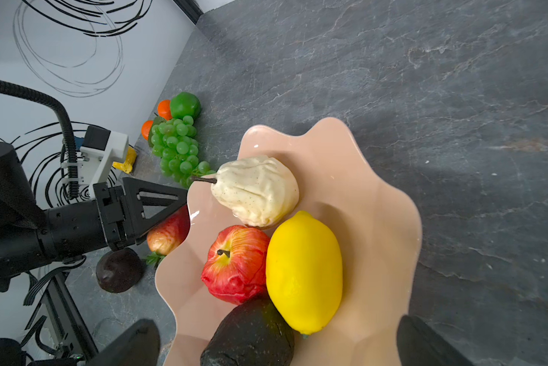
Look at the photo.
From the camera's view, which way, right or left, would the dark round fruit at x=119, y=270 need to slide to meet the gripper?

right

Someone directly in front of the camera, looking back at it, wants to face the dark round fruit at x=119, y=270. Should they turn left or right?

right

